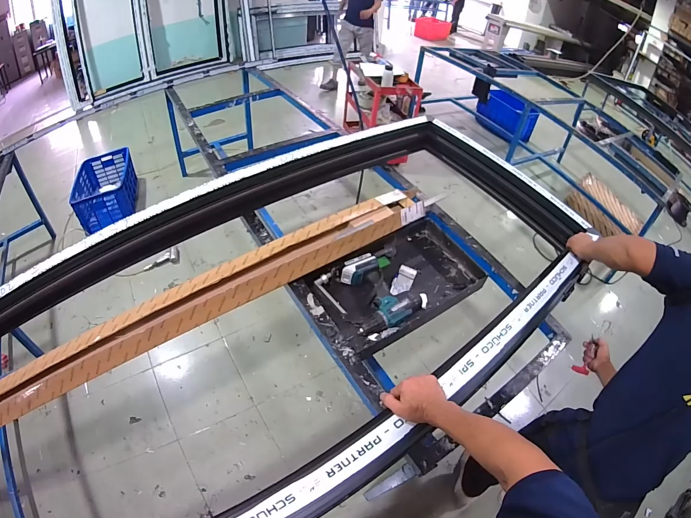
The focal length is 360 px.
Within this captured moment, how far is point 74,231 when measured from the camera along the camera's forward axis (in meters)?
2.113

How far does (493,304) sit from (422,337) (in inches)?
17.36

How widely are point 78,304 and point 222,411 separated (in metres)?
1.185

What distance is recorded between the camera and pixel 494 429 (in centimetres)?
42.8

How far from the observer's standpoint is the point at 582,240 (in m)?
0.890

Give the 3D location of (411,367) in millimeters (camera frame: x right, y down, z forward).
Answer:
(318, 514, 1641)

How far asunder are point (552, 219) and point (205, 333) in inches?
65.60

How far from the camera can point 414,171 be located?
124.17 inches

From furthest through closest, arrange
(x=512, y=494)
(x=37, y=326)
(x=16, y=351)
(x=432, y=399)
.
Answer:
(x=37, y=326), (x=16, y=351), (x=432, y=399), (x=512, y=494)

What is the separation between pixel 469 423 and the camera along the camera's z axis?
1.581ft

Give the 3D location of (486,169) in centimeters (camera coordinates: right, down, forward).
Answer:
(57.5, -36.7, 136.2)

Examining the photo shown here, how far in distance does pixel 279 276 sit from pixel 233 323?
100.3 cm

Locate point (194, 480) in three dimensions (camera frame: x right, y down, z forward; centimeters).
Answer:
(-64.1, 93.5, 121.9)

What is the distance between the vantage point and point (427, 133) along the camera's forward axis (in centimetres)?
147.8

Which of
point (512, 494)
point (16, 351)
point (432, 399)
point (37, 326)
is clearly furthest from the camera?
point (37, 326)

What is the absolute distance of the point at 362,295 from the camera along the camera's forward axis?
1.053m

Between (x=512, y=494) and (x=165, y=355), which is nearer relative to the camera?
(x=512, y=494)

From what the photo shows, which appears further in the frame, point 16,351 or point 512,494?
point 16,351

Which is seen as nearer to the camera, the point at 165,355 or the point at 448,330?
the point at 165,355

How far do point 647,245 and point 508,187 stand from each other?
75.0 cm

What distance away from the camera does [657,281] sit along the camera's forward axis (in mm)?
643

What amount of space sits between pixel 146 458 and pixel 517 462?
1.551 metres

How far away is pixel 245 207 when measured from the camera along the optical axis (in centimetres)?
109.5
